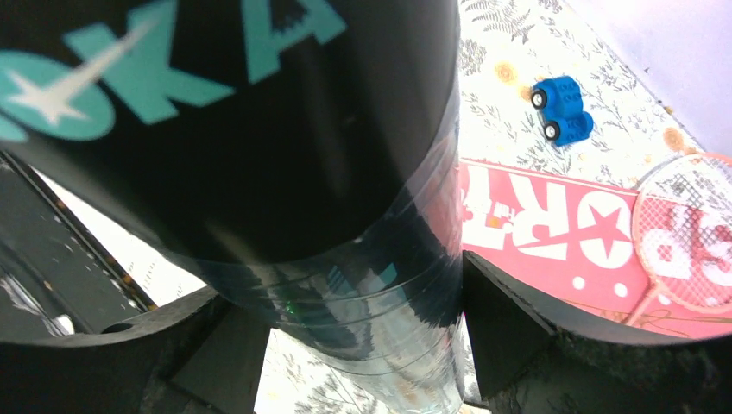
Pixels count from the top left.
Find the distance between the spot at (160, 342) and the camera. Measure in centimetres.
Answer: Somewhere near 6.7 centimetres.
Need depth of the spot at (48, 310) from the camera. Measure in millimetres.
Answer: Maybe 351 millimetres.
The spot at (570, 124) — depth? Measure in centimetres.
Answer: About 50.3 centimetres from the camera.
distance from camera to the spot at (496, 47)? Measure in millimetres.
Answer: 533 millimetres from the camera.
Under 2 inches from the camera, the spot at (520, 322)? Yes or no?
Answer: no
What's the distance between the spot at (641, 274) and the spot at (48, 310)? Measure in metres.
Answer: Roughly 0.676 metres in a straight line.
